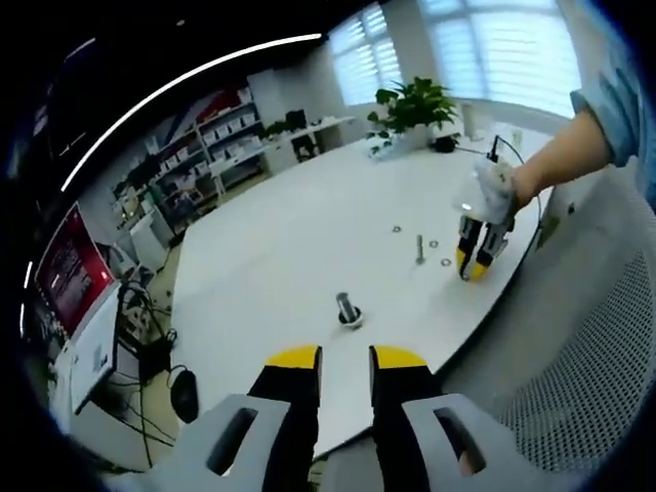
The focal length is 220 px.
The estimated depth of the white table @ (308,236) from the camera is 57 cm.
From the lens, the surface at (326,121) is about 346 cm away.
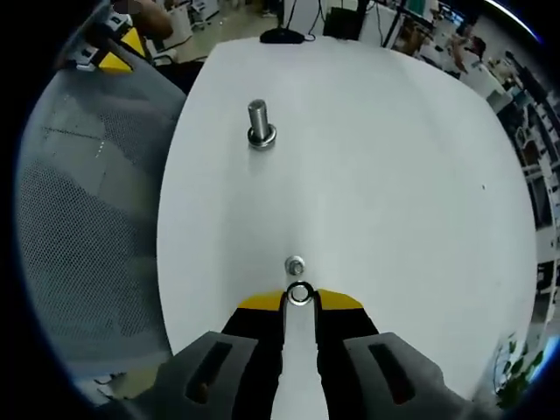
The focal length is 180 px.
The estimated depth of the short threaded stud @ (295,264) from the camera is 20 cm.
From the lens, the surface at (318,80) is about 28 cm away.
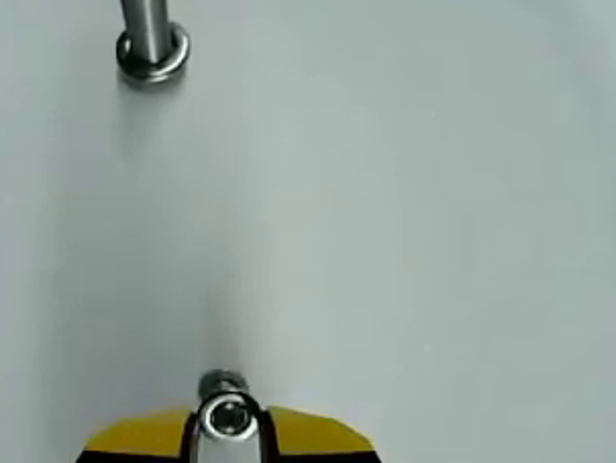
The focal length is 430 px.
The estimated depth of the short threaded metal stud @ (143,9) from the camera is 15 cm.
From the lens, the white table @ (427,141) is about 23 cm away.
